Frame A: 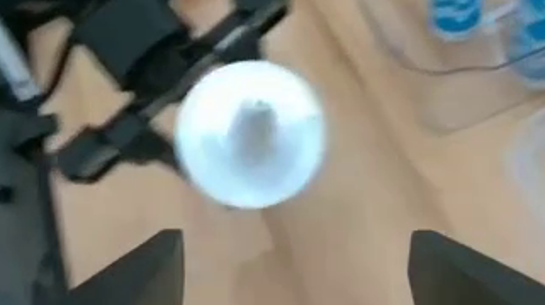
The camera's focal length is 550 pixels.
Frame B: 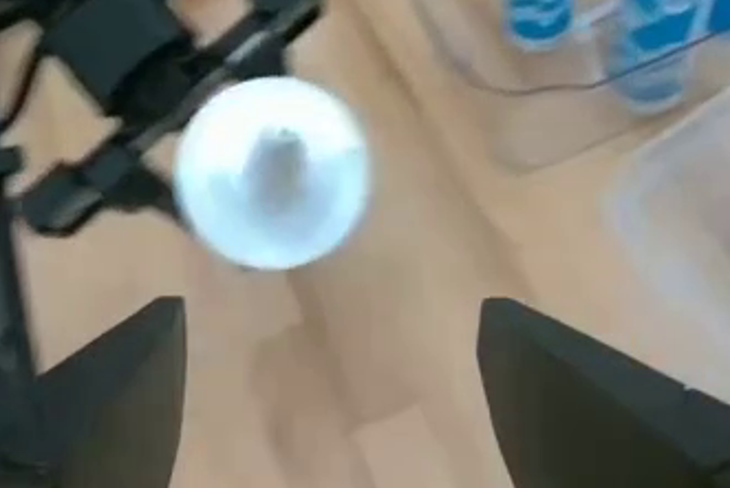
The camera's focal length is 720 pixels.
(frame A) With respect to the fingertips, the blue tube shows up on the right side of the frame.
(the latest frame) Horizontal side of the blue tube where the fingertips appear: left
